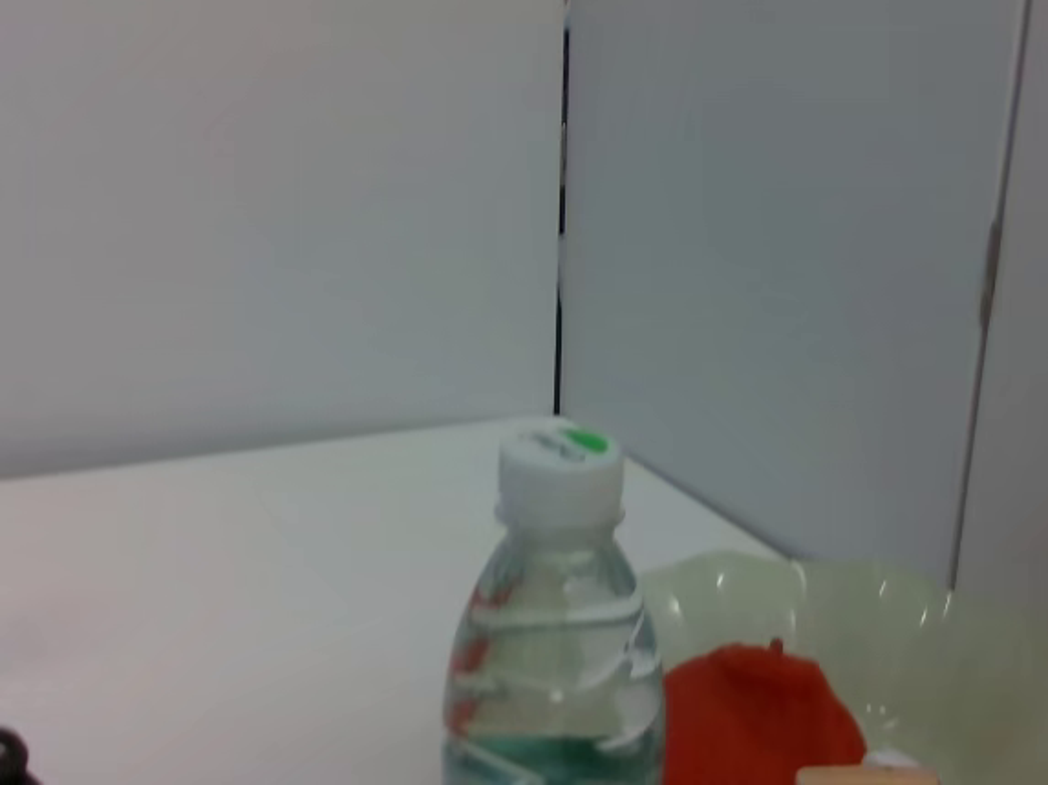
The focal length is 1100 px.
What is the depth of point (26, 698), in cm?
46.3
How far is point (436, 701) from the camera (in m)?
0.475
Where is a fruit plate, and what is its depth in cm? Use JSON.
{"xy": [1025, 676], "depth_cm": 43.0}
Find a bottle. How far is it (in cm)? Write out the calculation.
Pixel: (558, 639)
Edge pixels: (469, 601), (644, 601)
Size in the image = 644 - 469 = 175 px
Real size ≈ 4.7 cm
Distance = focal length × real size / size in the image = 1100 × 4.7 / 175 = 29.5 cm
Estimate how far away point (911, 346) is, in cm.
53.5
